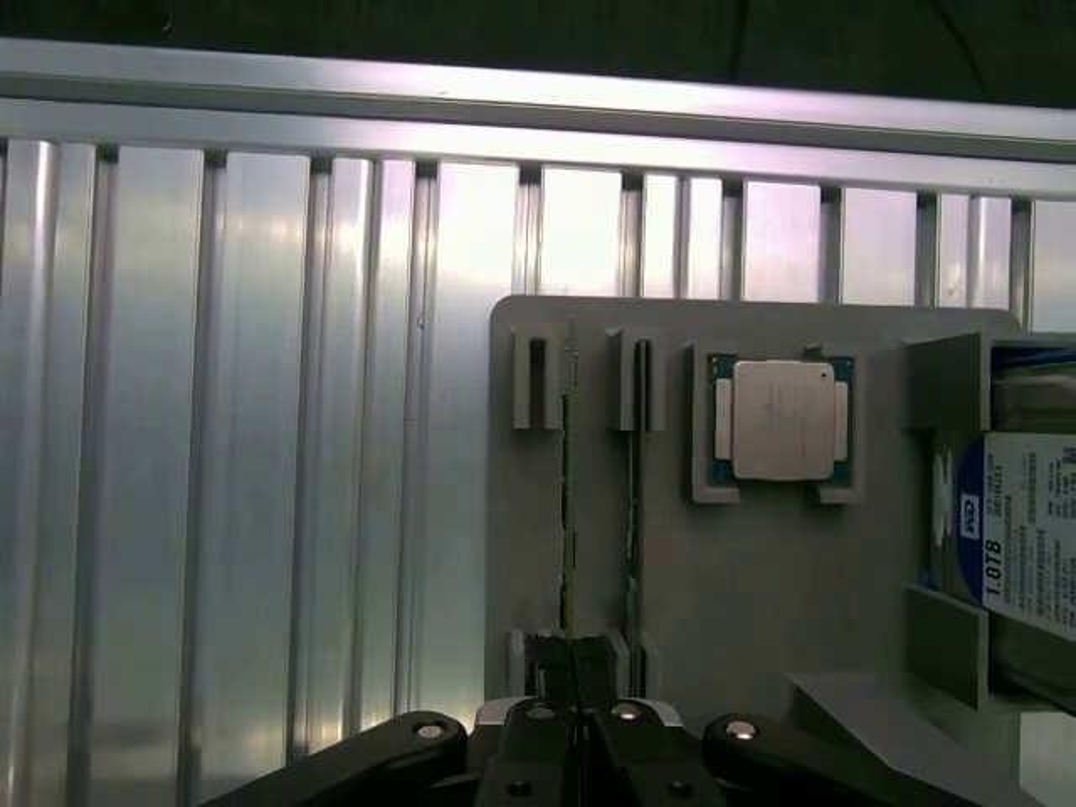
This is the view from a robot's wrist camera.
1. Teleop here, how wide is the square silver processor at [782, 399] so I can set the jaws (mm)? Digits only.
37
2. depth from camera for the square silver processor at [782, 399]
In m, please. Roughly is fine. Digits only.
0.24
